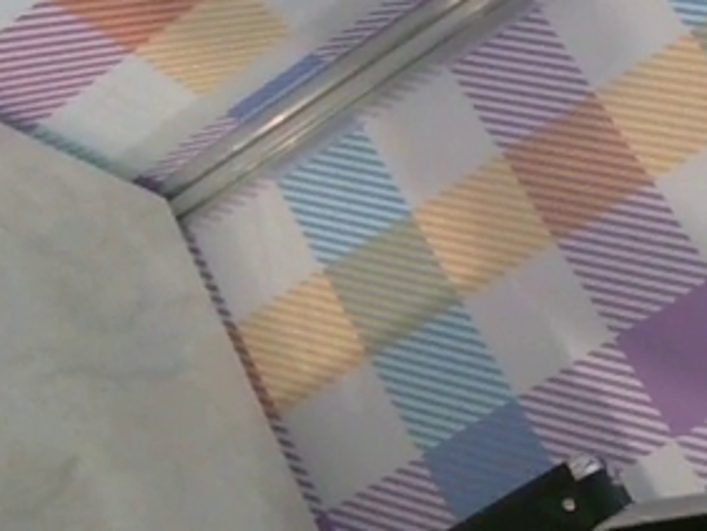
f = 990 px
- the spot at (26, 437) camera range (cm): 49.9
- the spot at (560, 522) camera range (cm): 52.9
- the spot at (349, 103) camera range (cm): 82.7
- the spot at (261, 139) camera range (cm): 84.0
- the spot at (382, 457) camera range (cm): 77.5
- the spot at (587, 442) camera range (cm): 71.5
